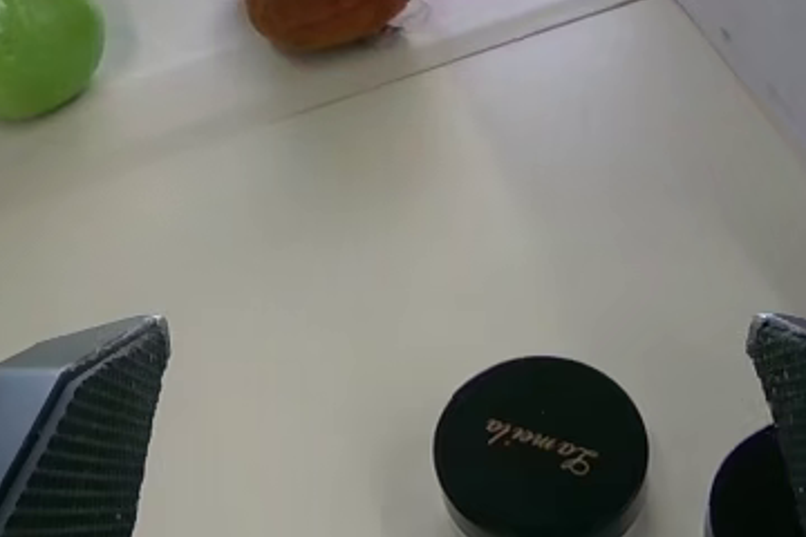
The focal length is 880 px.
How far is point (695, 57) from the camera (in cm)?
33.9
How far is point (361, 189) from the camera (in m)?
0.328
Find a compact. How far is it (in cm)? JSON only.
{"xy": [542, 444], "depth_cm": 21.7}
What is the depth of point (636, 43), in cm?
35.0
